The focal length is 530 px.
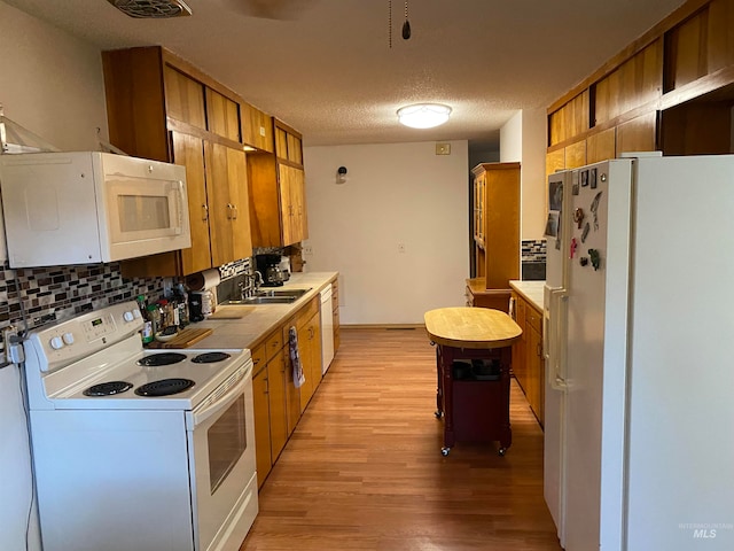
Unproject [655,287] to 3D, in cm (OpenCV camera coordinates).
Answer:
(91, 4, 168)

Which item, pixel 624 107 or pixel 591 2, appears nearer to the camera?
pixel 591 2

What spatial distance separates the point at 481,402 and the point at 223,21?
8.22 feet

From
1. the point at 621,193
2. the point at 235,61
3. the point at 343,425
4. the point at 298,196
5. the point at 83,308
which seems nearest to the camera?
the point at 621,193

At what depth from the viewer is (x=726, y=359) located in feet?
5.51

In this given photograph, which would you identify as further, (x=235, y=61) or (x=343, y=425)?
(x=343, y=425)

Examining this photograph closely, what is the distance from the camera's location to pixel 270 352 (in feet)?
10.1

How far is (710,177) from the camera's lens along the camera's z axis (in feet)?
5.31

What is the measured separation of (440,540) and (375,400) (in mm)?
1882

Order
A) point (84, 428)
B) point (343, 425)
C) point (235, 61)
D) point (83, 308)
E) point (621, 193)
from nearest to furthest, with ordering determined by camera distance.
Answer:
point (621, 193) → point (84, 428) → point (83, 308) → point (235, 61) → point (343, 425)

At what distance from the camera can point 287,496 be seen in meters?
2.92

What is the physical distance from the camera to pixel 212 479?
2121 mm

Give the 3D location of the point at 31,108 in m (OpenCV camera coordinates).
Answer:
(-1.33, -0.66, 2.12)

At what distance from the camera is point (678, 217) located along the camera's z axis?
1652 mm

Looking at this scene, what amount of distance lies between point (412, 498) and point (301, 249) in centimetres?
405

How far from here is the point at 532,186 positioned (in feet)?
15.7

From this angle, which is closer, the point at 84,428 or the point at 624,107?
the point at 84,428

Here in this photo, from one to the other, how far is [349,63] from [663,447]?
238cm

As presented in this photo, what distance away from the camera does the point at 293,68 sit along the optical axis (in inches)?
120

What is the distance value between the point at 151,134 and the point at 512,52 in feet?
6.33

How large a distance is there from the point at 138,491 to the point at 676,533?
188 centimetres

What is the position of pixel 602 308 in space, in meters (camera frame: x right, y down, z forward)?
(0.77, 0.11, 1.75)

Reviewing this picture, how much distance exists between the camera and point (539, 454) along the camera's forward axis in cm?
333
